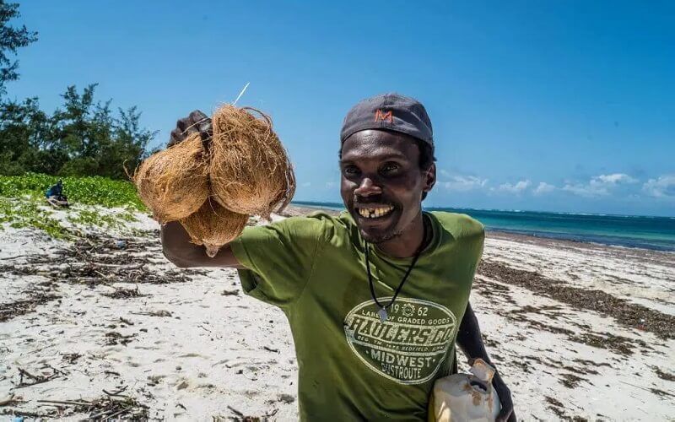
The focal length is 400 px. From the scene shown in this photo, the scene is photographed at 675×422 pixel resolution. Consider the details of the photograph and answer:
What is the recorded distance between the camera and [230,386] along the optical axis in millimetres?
3467

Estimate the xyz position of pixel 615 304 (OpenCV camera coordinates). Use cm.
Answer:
(668, 224, 958)

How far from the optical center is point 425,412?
188cm

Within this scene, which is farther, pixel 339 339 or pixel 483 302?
pixel 483 302

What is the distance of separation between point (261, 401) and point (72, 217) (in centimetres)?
801

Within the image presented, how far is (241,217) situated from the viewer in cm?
162

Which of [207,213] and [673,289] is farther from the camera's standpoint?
[673,289]

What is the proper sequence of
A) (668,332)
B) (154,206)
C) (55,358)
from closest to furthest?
(154,206) < (55,358) < (668,332)

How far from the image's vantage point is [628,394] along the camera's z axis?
4.73m

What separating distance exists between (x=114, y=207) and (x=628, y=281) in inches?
629

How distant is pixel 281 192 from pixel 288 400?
8.16 ft

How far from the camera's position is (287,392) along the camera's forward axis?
355 centimetres

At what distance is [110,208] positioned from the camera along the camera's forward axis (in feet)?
37.3

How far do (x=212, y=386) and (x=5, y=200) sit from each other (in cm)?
843

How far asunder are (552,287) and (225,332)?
942 centimetres

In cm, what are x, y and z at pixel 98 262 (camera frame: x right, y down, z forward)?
(-393, 85, 655)

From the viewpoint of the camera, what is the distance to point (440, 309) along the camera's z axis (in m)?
1.86

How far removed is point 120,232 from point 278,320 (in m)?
6.09

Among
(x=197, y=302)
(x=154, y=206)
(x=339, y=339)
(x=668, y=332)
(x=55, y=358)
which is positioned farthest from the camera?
(x=668, y=332)

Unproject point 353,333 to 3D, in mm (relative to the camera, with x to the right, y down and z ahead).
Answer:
(69, 545, 1770)

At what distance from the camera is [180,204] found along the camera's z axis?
4.84 feet

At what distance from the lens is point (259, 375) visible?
147 inches

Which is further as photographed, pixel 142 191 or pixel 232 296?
pixel 232 296
